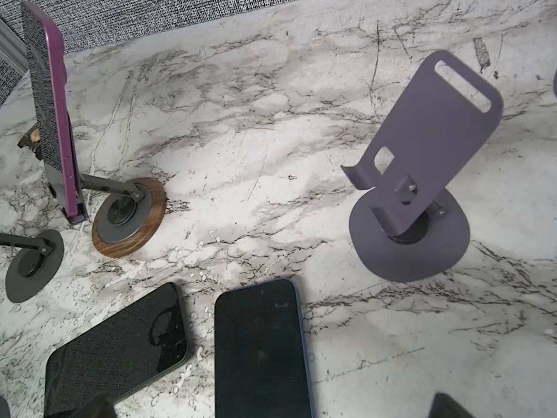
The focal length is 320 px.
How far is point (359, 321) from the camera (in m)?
0.235
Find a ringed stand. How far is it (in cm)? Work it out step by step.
Location: (408, 221)
Opposite edges: (362, 262), (496, 90)
Size in the image = √((496 - 362)² + (262 - 90)²) = 218 px
Real size ≈ 13.9 cm
Depth = focal length · real size / size in the image = 320 · 13.9 / 218 = 20.4 cm
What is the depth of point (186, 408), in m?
0.248
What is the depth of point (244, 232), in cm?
30.8
